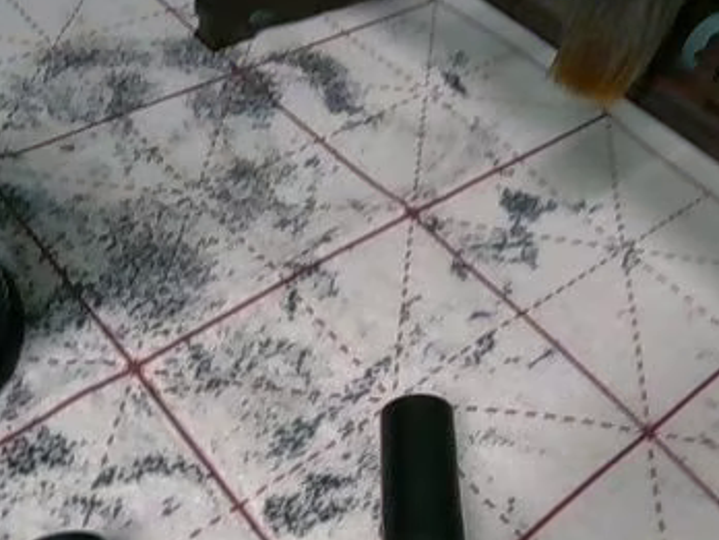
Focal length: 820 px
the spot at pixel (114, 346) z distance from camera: 22.8 centimeters.
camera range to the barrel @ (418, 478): 16.8 centimeters.
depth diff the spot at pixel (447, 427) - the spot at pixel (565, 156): -11.9 centimeters.
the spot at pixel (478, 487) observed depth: 20.6 centimeters.
